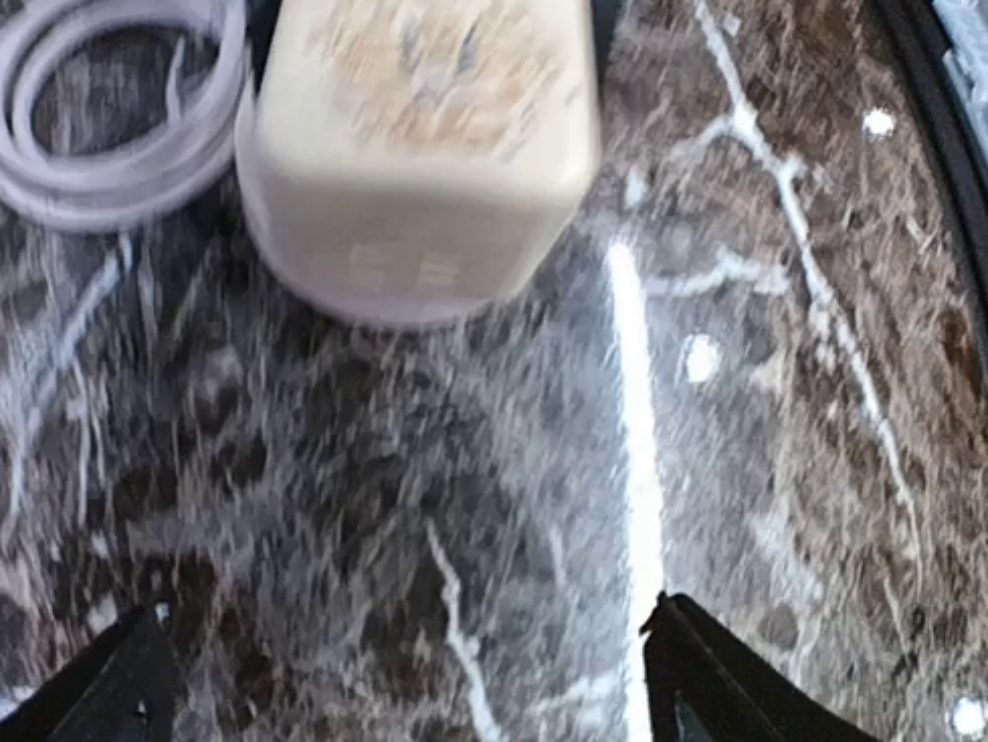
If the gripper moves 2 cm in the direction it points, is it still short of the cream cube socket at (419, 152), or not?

yes

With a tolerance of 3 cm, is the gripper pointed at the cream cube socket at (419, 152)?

no

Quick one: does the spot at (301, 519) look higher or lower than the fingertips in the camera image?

higher

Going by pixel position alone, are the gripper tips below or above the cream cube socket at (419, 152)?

below

